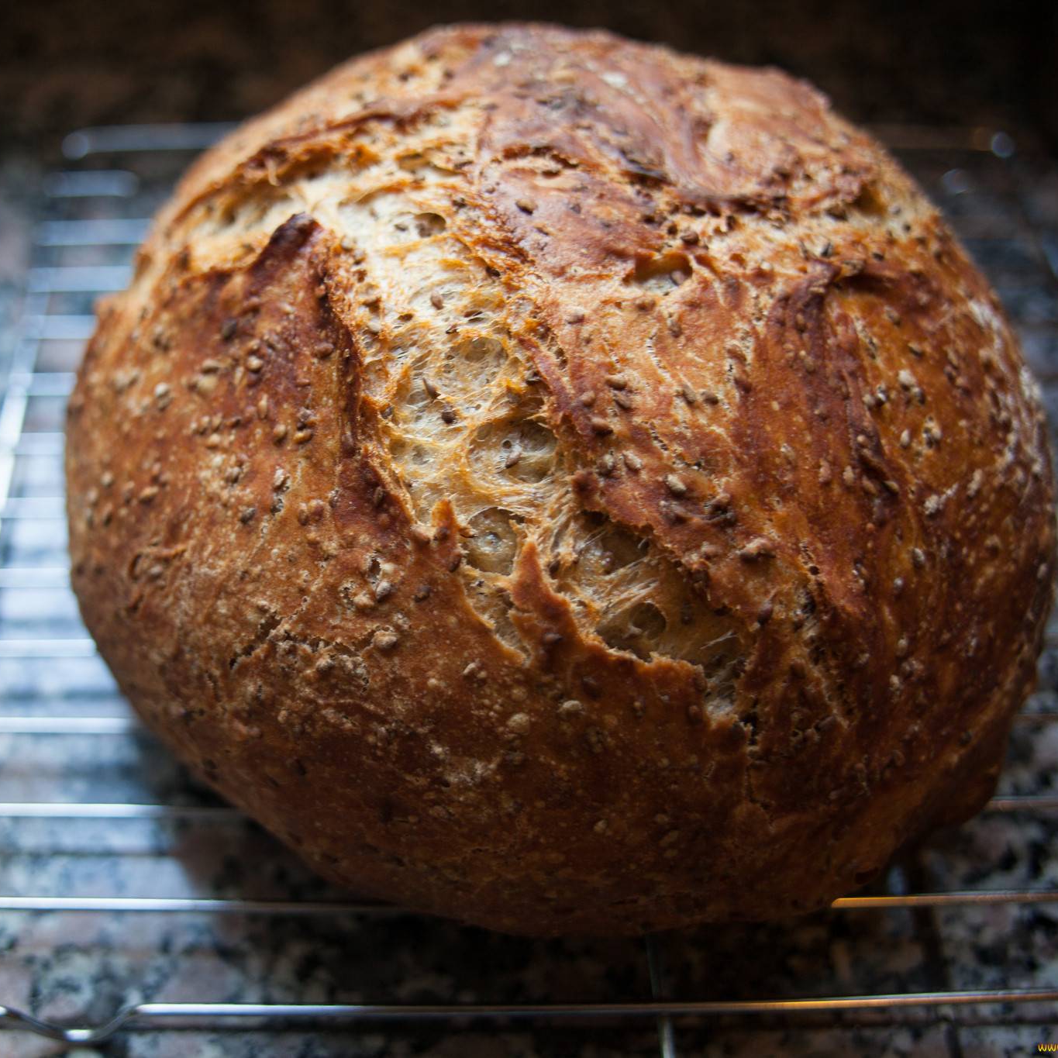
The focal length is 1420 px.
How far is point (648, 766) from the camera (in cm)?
29.0
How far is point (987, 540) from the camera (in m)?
0.315
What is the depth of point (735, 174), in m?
0.336
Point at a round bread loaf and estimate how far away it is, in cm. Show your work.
Location: (567, 484)
Opposite edges: (99, 325), (1035, 651)
Size in pixels = sqrt((1035 - 99)^2 + (651 - 325)^2) = 991 px
True size ≈ 21.5 cm
Depth = focal length * true size / size in pixels = 1420 * 21.5 / 991 = 30.8 cm
